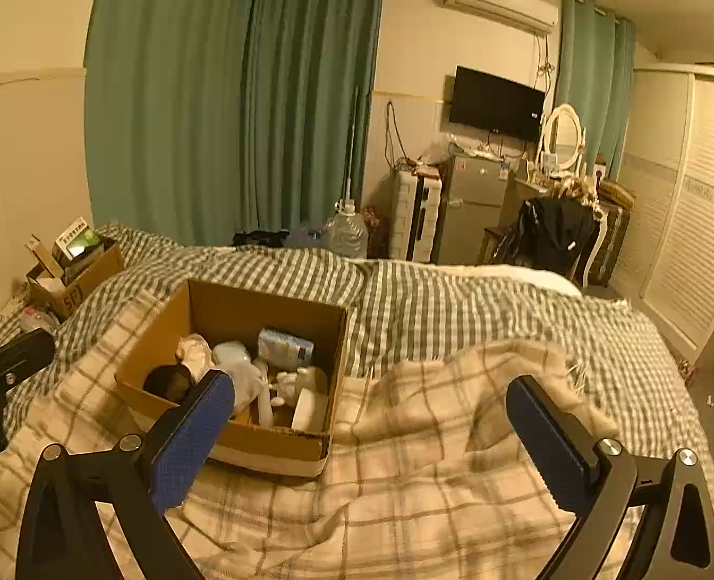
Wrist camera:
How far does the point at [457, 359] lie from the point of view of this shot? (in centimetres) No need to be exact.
It's about 39 centimetres away.

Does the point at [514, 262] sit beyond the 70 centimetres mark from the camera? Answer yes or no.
Yes.

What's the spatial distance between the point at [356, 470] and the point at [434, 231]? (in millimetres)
It's about 1968 millimetres.

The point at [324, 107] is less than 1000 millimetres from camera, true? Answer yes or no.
No.

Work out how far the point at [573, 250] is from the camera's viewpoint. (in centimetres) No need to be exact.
125 centimetres, roughly.

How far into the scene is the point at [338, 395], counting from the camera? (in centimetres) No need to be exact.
The point at [338, 395] sits about 30 centimetres away.

